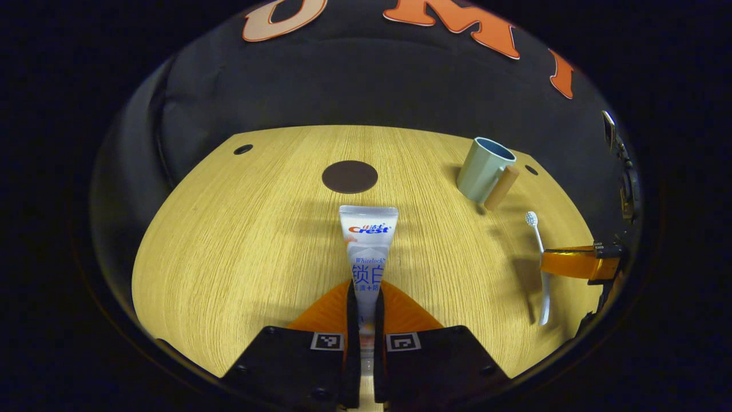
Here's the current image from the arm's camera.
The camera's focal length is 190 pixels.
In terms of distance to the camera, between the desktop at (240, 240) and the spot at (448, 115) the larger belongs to the spot at (448, 115).
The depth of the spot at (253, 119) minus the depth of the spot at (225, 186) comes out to 197 mm.
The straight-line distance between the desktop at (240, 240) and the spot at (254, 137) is 416 mm.
